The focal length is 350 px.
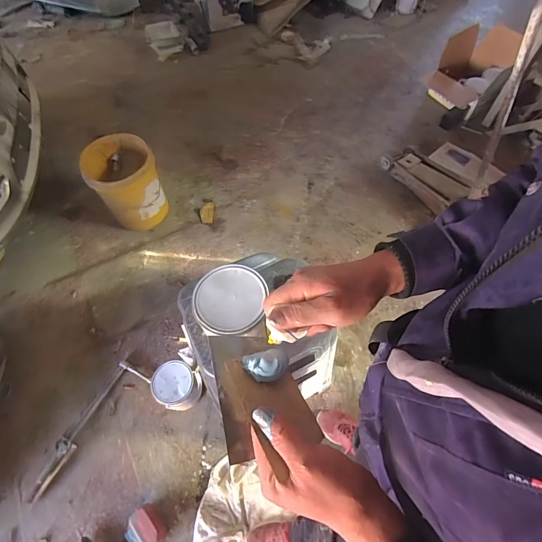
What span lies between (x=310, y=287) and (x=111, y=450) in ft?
4.23

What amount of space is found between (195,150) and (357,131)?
945mm

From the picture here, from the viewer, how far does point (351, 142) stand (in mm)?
1990

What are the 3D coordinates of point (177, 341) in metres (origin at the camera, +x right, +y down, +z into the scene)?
(-0.399, 0.299, 1.476)

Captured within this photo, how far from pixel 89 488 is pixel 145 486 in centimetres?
19.7

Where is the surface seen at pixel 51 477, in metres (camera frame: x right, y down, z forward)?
(-0.792, 0.747, 1.250)

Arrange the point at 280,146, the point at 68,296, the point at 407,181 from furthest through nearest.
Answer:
the point at 280,146, the point at 407,181, the point at 68,296

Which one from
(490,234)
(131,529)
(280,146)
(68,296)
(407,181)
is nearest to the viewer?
(490,234)

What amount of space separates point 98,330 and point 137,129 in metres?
1.20

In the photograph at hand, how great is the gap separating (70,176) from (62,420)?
1412mm

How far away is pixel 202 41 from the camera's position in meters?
2.46

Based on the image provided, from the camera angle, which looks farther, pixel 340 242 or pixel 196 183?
pixel 196 183

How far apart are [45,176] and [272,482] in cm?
224.4

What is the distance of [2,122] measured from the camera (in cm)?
146.7

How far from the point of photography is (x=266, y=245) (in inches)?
66.19

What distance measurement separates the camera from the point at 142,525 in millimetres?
1125

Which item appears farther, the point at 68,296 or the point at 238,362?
the point at 68,296

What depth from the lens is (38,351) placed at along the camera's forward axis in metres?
1.47

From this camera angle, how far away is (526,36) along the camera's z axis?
1.10 m

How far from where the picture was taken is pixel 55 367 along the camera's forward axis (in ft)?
4.78

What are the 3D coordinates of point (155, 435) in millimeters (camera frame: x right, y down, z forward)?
(-437, 623, 1312)

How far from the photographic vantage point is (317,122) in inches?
80.61
